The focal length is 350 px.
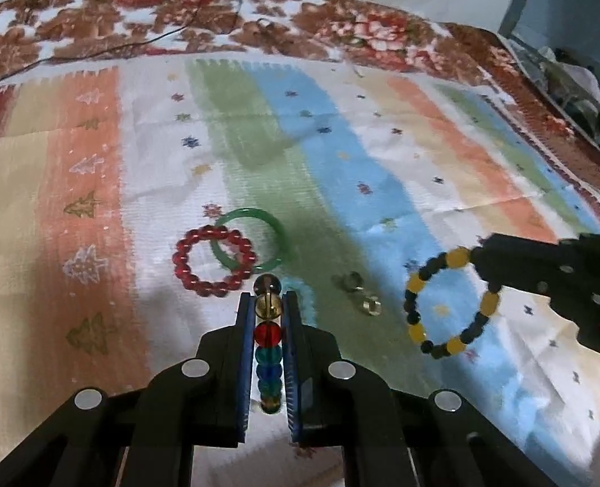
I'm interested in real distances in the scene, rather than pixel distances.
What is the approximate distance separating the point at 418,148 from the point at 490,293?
1.397 feet

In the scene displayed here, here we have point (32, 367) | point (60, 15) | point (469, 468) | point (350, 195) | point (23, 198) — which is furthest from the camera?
point (60, 15)

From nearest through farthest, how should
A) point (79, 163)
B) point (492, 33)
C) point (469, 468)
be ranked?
1. point (469, 468)
2. point (79, 163)
3. point (492, 33)

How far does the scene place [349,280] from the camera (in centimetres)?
33.5

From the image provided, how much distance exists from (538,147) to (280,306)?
1.004 m

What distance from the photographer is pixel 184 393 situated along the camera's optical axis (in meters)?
0.070

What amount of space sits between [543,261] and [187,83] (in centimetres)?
51.9

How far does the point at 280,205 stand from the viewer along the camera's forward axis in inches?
14.65

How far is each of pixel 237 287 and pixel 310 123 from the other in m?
0.302

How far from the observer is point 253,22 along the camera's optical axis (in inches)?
27.55

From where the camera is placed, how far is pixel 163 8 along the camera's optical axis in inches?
24.67

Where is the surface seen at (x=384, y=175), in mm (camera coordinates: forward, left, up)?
(457, -118, 92)

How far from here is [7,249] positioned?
0.779ft

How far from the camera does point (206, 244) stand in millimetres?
313

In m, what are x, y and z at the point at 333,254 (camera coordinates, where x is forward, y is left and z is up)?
(0.350, -0.034, -0.011)

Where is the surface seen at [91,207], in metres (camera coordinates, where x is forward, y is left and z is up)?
(0.295, 0.206, 0.034)

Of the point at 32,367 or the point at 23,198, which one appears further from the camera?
the point at 23,198

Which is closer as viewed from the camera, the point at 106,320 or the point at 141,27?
the point at 106,320

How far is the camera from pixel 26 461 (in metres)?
0.041

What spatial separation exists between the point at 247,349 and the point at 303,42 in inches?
31.44

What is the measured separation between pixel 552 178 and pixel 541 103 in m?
0.469

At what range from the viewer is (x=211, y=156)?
391 mm

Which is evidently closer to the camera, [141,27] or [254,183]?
[254,183]
